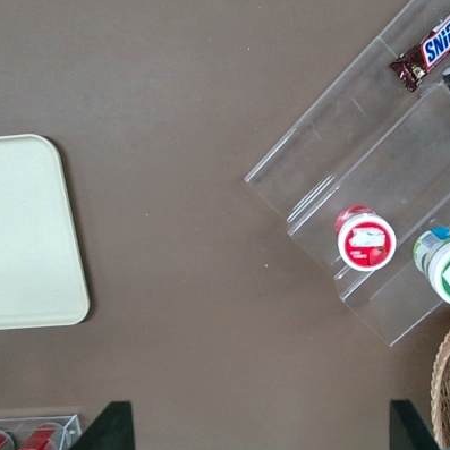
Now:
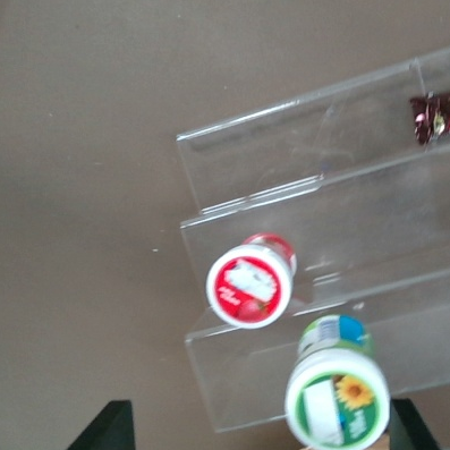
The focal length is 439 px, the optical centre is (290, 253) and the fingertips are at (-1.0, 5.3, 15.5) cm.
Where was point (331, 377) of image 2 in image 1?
out of view
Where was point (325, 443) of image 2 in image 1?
out of view
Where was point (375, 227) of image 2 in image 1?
[416, 163]
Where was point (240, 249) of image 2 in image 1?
[349, 223]
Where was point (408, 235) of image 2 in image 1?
[440, 156]
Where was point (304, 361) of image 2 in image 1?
[431, 261]
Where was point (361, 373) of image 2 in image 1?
out of view
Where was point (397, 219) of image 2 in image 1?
[427, 150]
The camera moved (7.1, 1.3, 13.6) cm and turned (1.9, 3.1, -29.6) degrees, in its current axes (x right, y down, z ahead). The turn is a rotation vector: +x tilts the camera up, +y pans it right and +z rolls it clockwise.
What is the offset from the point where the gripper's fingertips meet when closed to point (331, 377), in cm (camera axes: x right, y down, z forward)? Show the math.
In image 1: out of view, so can't triangulate
Depth ≈ 22.6 cm
Right of the camera = (x - centre x) * depth / focal length = (331 - 290) * 22.6 / 439 = 2.1 cm
Down from the camera = (y - centre y) * depth / focal length = (377 - 253) * 22.6 / 439 = 6.4 cm
Offset = (right, down, depth) - fingertips = (2.1, 6.4, 22.6) - (-1.0, 5.3, 15.5) = (3.1, 1.1, 7.1) cm
Is that point where the fingertips would close? no
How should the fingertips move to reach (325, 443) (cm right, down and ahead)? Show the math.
In image 1: out of view, so can't triangulate
Depth ≈ 23.2 cm
Right of the camera ≈ 1.9 cm
Down from the camera ≈ 10.2 cm
Offset = (right, down, depth) - fingertips = (1.9, 10.2, 23.2) - (-1.0, 5.3, 15.5) = (2.9, 4.9, 7.7) cm
Is that point where the fingertips would close? no
